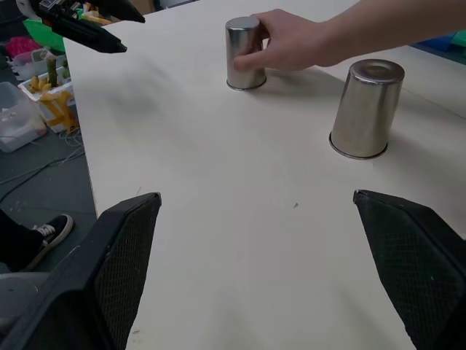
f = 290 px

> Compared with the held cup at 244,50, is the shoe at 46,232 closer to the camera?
No.
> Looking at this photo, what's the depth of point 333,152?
Approximately 311 mm.
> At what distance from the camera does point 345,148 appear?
302 mm or so.
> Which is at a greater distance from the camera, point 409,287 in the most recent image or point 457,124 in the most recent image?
I think point 457,124 in the most recent image.
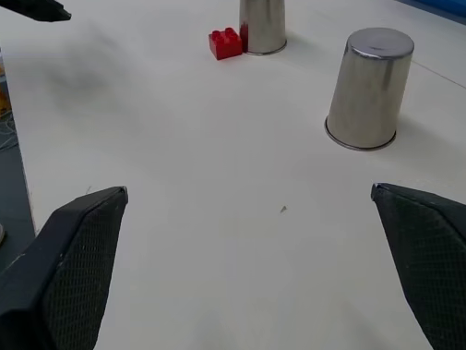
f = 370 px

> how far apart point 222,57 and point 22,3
My estimate is 212 mm.
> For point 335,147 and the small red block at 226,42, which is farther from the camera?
The small red block at 226,42 sits farther back.
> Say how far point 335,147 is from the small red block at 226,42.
It comes to 188 mm.
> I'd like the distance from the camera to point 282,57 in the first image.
The depth is 358 mm.
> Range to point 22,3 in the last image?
Roughly 326 mm.
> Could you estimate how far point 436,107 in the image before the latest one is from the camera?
345 mm from the camera.
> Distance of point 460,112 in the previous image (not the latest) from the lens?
335 mm, roughly.
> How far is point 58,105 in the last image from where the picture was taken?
Close to 386 mm.
